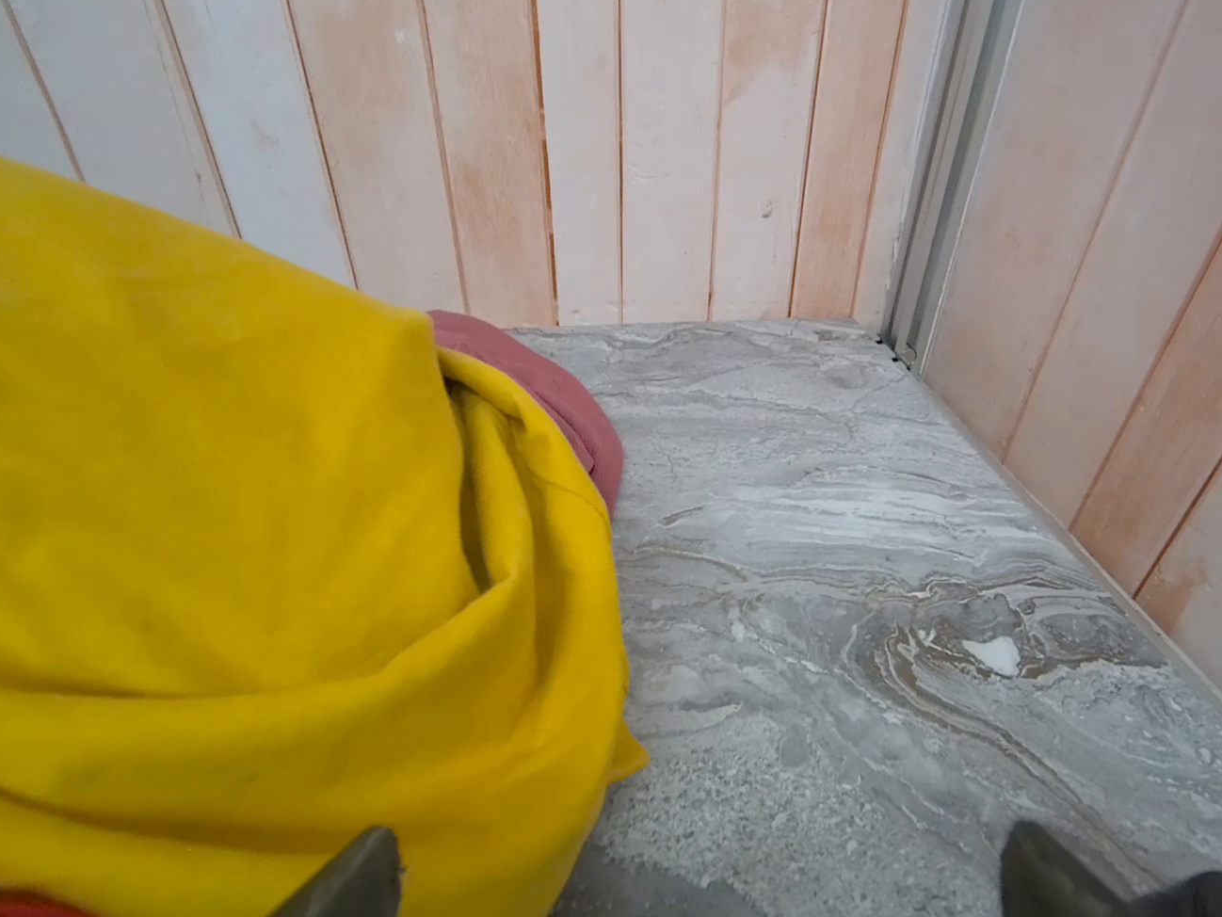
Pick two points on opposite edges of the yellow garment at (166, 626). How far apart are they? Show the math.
Actual span ≈ 12.5 cm
Opposite edges: (60, 899), (305, 271)
Apparent span = √((305 − 60)² + (899 − 271)²) = 674 px
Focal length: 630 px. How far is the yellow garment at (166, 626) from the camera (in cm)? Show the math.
Depth = focal length × actual span ÷ apparent span = 630 × 12.5 ÷ 674 = 11.7 cm
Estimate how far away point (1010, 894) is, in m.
0.092
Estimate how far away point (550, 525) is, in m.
0.171
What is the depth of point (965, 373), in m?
0.483
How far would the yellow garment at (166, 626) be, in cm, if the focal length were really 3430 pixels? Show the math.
Depth = focal length × actual span ÷ apparent span = 3430 × 12.5 ÷ 674 = 63.6 cm
